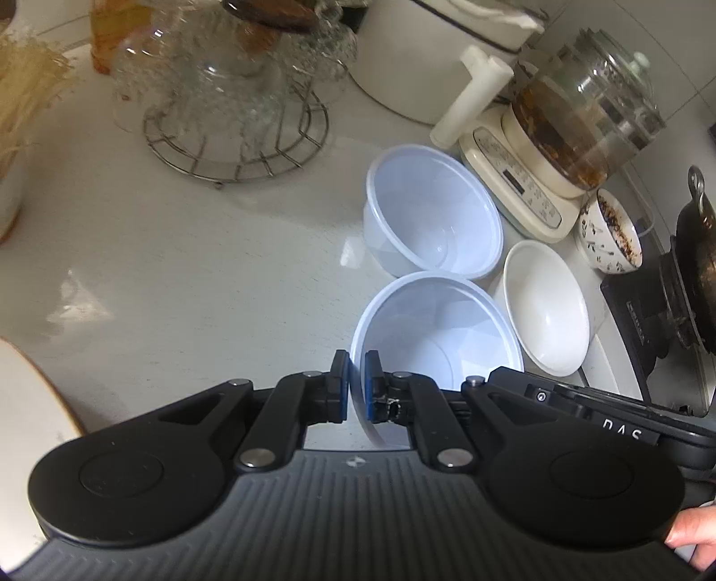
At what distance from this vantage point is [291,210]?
24.9cm

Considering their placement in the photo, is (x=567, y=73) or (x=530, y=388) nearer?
(x=530, y=388)

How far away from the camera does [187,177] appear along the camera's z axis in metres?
0.226

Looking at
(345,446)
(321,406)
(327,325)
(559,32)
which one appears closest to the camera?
(321,406)

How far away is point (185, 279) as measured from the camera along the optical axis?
20.1cm

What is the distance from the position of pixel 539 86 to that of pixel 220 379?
0.416 meters

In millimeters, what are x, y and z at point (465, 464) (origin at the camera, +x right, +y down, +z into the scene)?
(21, 36, 57)

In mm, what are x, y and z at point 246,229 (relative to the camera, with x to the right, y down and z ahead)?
(-79, -37, 230)

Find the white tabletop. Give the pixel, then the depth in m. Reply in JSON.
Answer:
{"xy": [201, 277], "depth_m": 0.205}

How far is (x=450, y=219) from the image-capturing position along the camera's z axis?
286 millimetres

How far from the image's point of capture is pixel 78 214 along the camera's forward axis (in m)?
0.182

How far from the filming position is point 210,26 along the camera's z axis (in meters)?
0.134

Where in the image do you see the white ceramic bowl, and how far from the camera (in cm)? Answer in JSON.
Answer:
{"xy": [545, 304], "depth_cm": 29.5}

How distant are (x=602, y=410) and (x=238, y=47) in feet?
0.858

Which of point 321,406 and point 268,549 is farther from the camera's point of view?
point 321,406

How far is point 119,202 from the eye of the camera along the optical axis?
0.651 ft

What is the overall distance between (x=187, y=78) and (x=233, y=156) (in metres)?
0.085

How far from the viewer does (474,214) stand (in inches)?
10.77

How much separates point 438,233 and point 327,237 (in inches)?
3.98
